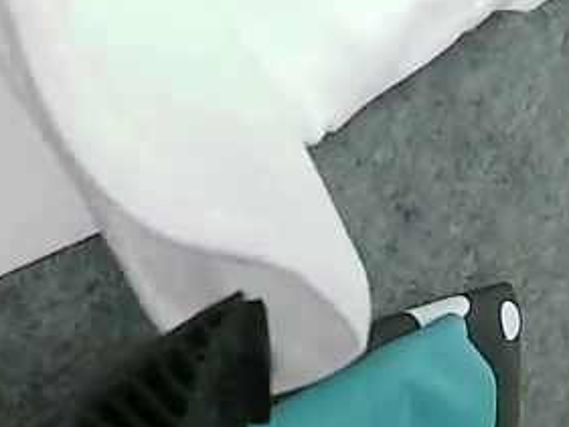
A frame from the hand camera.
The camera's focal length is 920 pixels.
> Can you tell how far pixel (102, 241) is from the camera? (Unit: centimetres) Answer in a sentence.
Pixel (102, 241) has a depth from the camera of 20 centimetres.
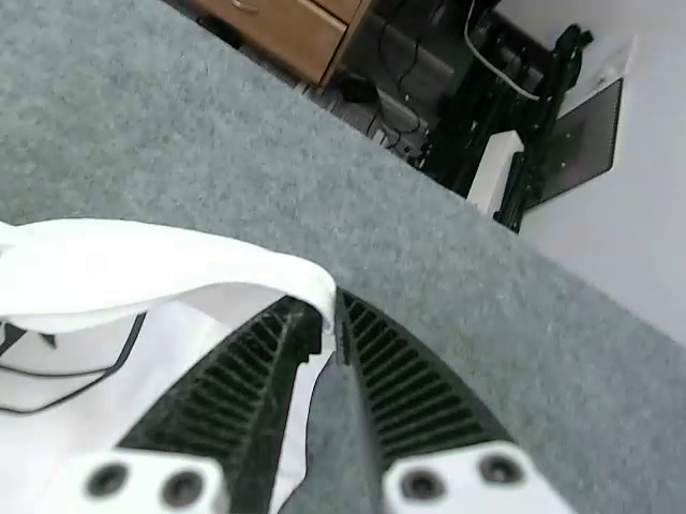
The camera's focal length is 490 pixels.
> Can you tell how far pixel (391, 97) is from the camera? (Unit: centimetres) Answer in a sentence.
Pixel (391, 97) has a depth from the camera of 140 centimetres.
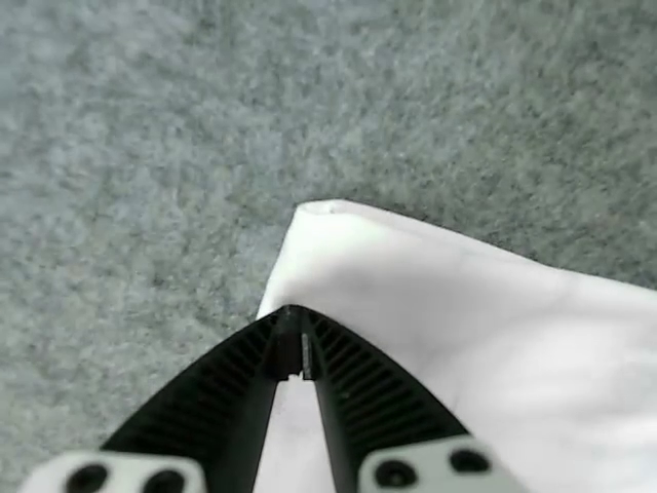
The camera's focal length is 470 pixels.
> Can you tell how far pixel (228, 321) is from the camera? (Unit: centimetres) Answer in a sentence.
Pixel (228, 321) has a depth from the camera of 12 centimetres.
